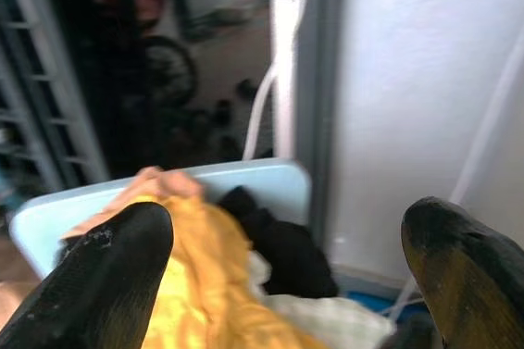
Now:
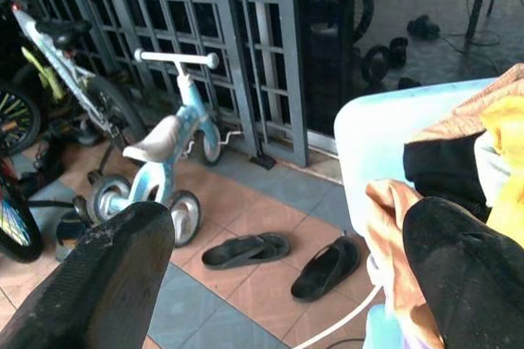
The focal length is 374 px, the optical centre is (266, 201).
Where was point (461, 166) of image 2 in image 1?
hidden
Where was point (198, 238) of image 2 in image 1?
hidden
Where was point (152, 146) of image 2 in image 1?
out of view
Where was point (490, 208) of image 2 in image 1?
hidden
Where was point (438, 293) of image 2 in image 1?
on the gripper
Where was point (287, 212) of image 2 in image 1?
hidden
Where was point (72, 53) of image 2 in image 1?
out of view
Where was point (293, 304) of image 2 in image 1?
out of view
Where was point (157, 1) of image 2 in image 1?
out of view
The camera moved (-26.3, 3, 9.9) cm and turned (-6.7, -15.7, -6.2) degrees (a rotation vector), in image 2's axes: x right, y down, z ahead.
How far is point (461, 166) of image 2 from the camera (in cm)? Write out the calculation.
Match in image 1: hidden, so can't triangulate
Depth by eye ≈ 31.3 cm
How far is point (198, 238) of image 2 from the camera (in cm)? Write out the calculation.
Match in image 1: hidden, so can't triangulate
Depth by eye ≈ 116.0 cm
